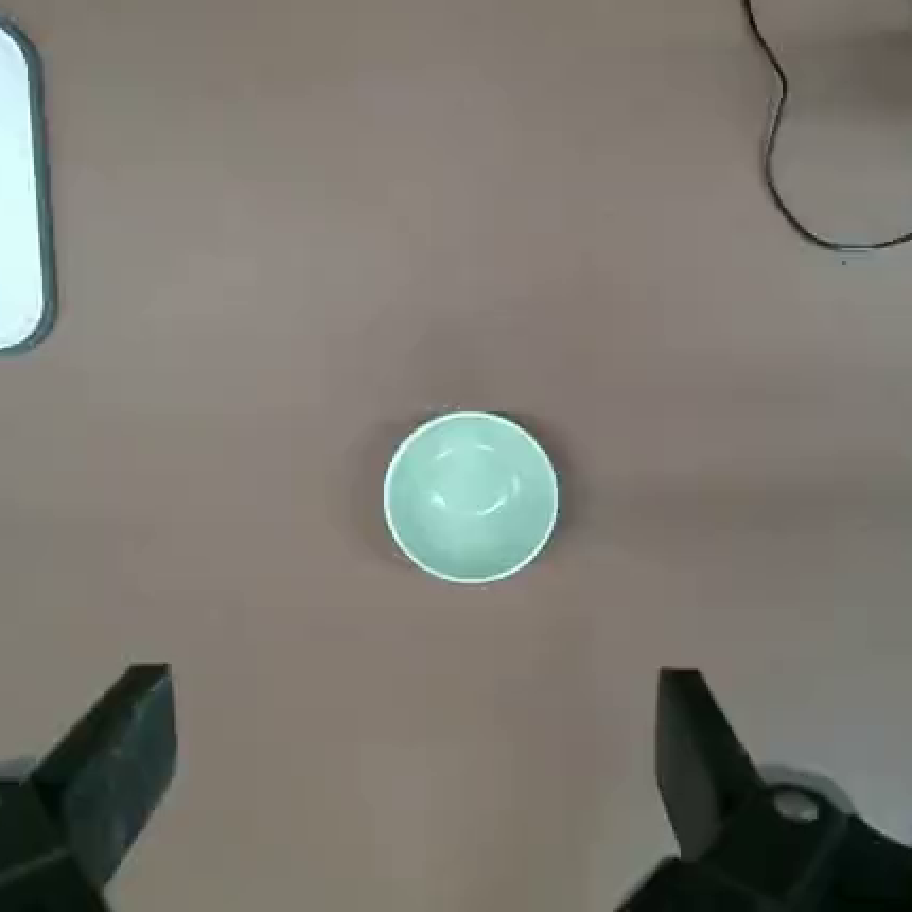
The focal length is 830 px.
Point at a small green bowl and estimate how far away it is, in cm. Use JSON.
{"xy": [471, 499], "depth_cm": 61.3}
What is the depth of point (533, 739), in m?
0.64
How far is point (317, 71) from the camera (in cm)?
59.7
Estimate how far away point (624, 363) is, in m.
0.61
